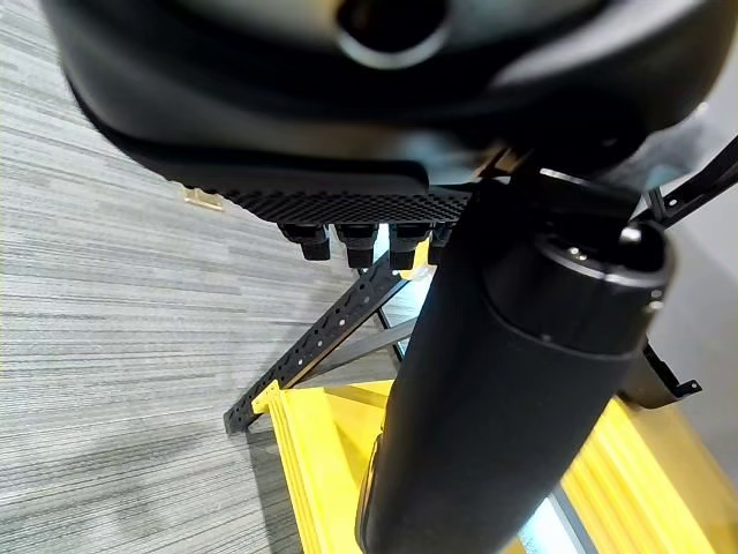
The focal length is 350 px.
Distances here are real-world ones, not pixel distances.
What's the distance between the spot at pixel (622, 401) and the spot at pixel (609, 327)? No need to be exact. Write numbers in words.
forty centimetres
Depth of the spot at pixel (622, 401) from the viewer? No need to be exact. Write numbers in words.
thirty-seven centimetres
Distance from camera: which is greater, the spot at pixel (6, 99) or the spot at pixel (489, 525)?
the spot at pixel (6, 99)
